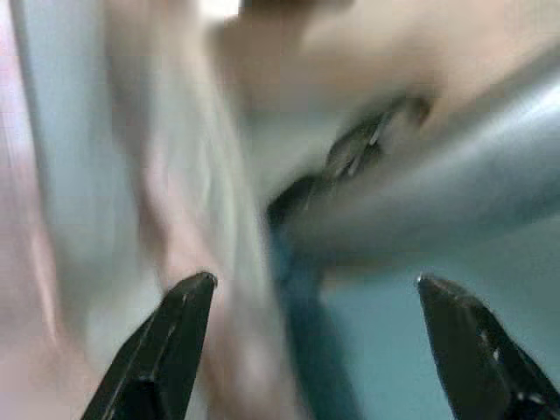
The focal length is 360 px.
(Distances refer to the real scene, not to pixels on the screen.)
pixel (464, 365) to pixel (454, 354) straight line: 0.5cm
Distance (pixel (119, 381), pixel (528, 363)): 8.2cm
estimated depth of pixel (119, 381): 6.8cm
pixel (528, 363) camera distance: 7.2cm
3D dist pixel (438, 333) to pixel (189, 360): 6.7cm
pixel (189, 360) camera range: 8.7cm
